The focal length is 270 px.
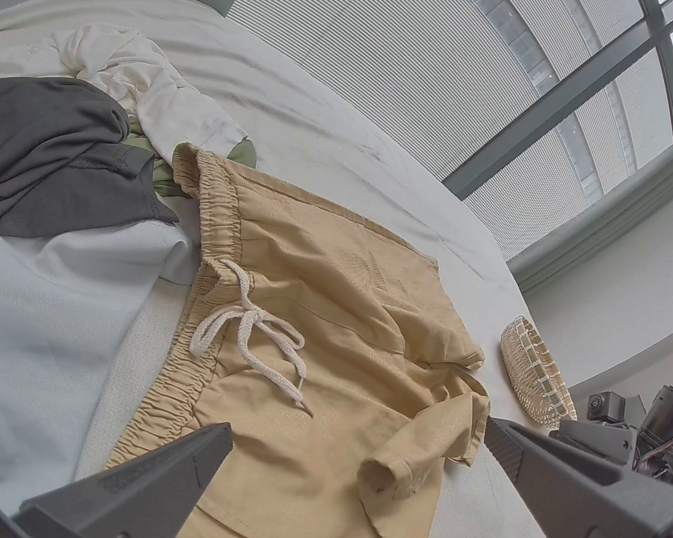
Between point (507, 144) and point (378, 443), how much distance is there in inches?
57.77

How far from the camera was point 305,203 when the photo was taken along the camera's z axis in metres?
0.357

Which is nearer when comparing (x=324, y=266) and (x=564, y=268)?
(x=324, y=266)

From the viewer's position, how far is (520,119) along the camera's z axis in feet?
3.641

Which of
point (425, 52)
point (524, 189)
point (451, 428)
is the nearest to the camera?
point (451, 428)

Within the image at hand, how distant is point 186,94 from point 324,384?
0.347 metres

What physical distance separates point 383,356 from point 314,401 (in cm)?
8.5

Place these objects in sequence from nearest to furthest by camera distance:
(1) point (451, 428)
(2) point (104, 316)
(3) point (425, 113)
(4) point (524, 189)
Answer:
(2) point (104, 316)
(1) point (451, 428)
(3) point (425, 113)
(4) point (524, 189)

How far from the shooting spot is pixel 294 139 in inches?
17.73

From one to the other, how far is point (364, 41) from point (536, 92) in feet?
2.920

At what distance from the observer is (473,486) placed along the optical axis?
25.3 centimetres

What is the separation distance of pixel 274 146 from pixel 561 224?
1933 mm

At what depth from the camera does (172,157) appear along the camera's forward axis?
22.5cm

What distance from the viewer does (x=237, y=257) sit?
199 mm

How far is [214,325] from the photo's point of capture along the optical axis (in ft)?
0.562

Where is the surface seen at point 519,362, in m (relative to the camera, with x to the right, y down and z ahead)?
(0.350, 0.176, 0.436)

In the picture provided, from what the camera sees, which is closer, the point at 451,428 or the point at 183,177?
the point at 451,428

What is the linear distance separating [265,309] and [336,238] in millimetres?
164

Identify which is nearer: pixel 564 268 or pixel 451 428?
pixel 451 428

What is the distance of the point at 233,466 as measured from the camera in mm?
137

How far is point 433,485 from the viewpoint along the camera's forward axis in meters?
0.220

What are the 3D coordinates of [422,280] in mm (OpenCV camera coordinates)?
(148, 18, 454)

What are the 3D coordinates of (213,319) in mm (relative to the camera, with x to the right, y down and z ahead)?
(-85, 34, 178)
